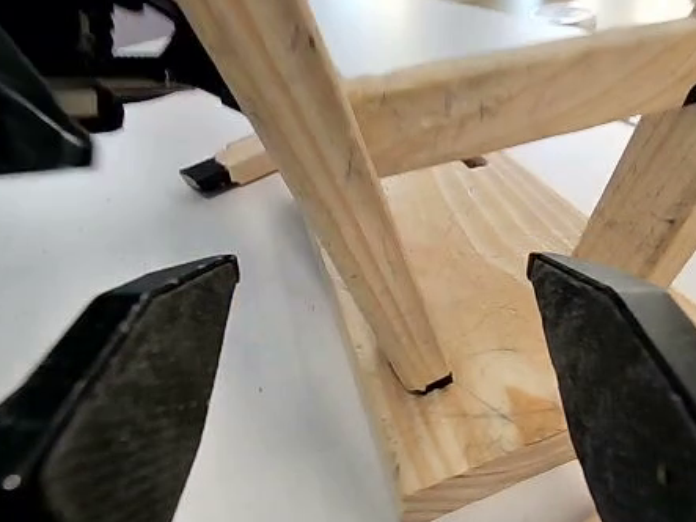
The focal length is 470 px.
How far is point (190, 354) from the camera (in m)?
0.08
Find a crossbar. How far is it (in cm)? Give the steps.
Position in the image: (539, 88)
Edges: (549, 42), (567, 132)
Size in the image = sqrt((567 - 549)^2 + (132 - 42)^2) = 92 px
True size: about 2.1 cm
Depth = focal length * true size / size in the image = 470 * 2.1 / 92 = 10.7 cm
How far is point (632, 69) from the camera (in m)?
0.11
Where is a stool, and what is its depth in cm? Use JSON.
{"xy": [490, 219], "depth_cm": 25.0}
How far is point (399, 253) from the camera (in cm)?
12.0
